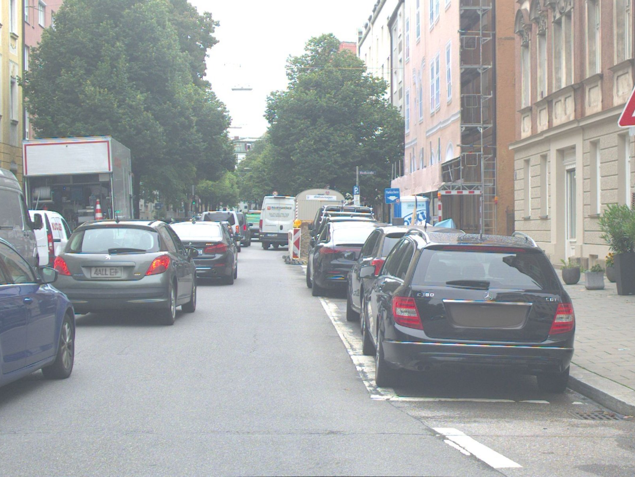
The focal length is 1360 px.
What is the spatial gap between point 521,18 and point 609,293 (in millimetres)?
23614

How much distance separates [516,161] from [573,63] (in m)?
10.3

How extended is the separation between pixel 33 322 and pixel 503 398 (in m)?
4.25

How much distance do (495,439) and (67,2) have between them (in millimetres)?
65376

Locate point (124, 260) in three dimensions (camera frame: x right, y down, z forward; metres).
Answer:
(-2.60, 0.29, 18.32)

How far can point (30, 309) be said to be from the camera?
36.6 feet

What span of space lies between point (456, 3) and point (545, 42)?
10.5m

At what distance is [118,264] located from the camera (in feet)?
60.0

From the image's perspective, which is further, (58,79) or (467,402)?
(58,79)

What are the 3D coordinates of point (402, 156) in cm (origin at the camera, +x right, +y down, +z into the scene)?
(457, -442, 7334)

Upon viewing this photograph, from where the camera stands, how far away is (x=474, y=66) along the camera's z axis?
46676 mm

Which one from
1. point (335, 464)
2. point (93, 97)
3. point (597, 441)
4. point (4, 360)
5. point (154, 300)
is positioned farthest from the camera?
point (93, 97)

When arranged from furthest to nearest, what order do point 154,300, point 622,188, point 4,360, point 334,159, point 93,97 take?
point 334,159
point 93,97
point 622,188
point 154,300
point 4,360

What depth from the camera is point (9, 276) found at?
11.1m

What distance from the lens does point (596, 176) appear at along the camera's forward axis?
33.9 meters

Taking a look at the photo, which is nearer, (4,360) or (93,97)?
(4,360)

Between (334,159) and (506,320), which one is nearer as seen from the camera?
(506,320)

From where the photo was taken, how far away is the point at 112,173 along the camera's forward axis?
1555 inches

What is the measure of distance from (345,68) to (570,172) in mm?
37338

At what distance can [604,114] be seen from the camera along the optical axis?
32.8 meters

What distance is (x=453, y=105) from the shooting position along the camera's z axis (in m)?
51.8

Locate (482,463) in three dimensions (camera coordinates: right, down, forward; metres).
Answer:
(1.07, 1.45, 8.81)

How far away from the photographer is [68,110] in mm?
56112
